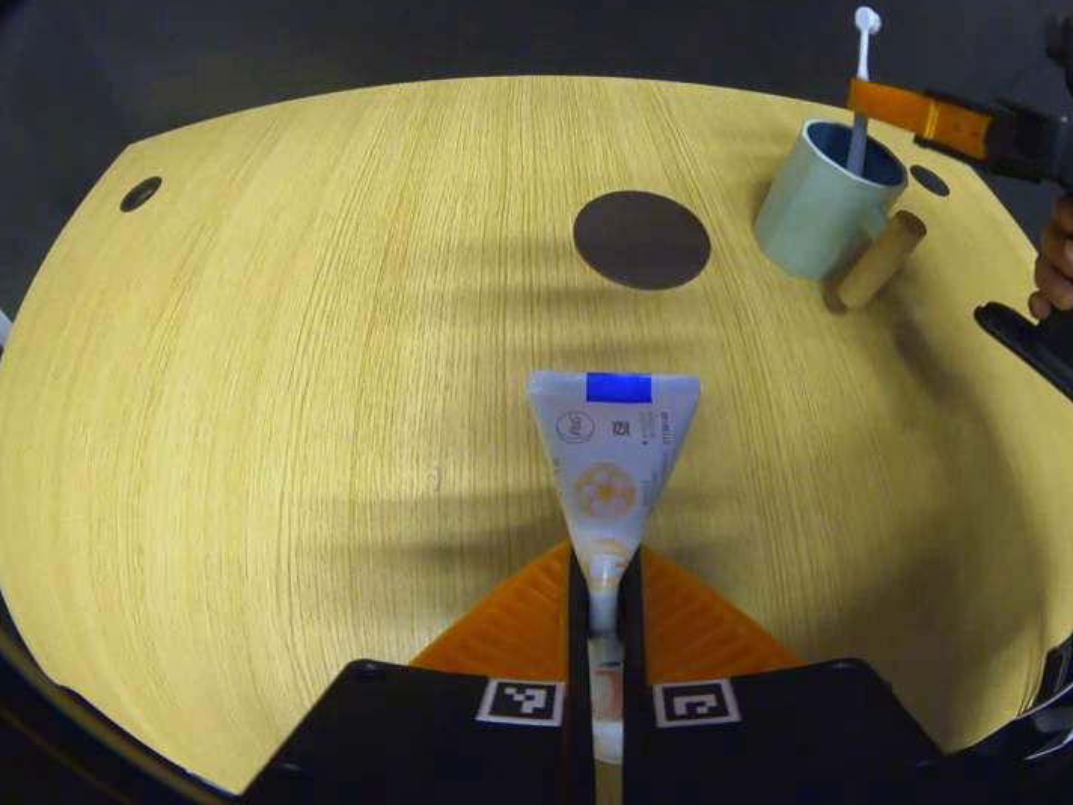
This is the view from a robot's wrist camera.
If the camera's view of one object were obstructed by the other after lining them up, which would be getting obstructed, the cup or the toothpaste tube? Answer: the cup
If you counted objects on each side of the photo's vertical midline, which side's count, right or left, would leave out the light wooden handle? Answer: left
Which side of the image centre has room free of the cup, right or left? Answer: left
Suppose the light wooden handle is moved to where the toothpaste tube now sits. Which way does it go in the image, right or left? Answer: left
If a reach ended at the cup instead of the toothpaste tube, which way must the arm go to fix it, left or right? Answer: left
